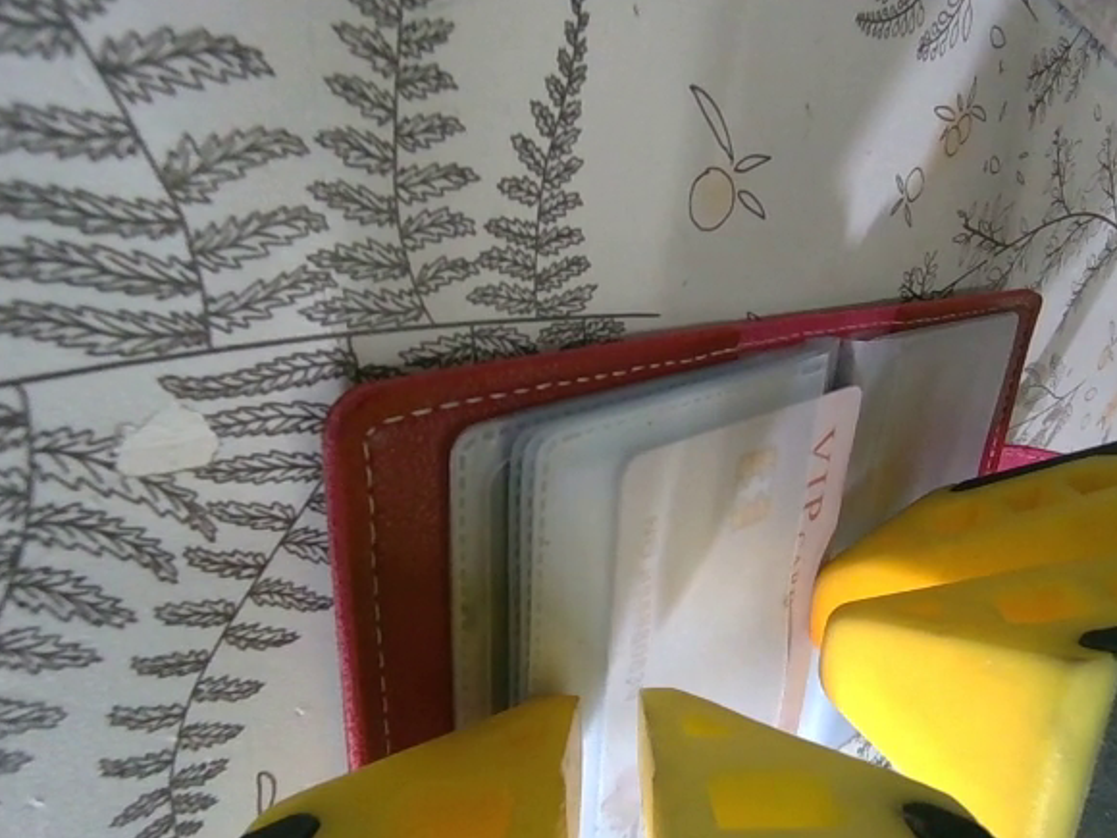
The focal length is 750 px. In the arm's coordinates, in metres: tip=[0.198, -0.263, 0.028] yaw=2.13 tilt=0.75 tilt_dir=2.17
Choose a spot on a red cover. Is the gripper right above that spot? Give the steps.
Red cover: pixel (389, 434)
Where the gripper would land: (588, 711)
Error right in the image ≈ -0.020 m
Error up in the image ≈ 0.043 m
Image right, in the arm's axes = (cos(yaw), sin(yaw)) = (cos(2.13), sin(2.13)) = (-0.531, 0.848)
Image up, in the arm's axes = (-sin(yaw), cos(yaw)) = (-0.848, -0.531)
Move = error right * image right + error up * image up = -0.020 * (-0.531, 0.848) + 0.043 * (-0.848, -0.531) = (-0.026, -0.040) m
New position = tip + move = (0.198, -0.263) + (-0.026, -0.040) = (0.172, -0.303) m
Length of the move = sqrt((-0.026)^2 + (-0.040)^2) = 0.048 m
Lined up (within 0.02 m)? 0.048 >= 0.02, so no
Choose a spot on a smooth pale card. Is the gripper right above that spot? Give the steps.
Smooth pale card: pixel (725, 505)
Where the gripper would land: (588, 711)
Error right in the image ≈ 0.025 m
Error up in the image ≈ 0.021 m
Image right, in the arm's axes = (cos(yaw), sin(yaw)) = (cos(2.13), sin(2.13)) = (-0.531, 0.848)
Image up, in the arm's axes = (-sin(yaw), cos(yaw)) = (-0.848, -0.531)
Move = error right * image right + error up * image up = 0.025 * (-0.531, 0.848) + 0.021 * (-0.848, -0.531) = (-0.031, 0.010) m
New position = tip + move = (0.198, -0.263) + (-0.031, 0.010) = (0.167, -0.253) m
Length of the move = sqrt((-0.031)^2 + 0.010^2) = 0.033 m
Lined up (within 0.02 m)? 0.033 >= 0.02, so no
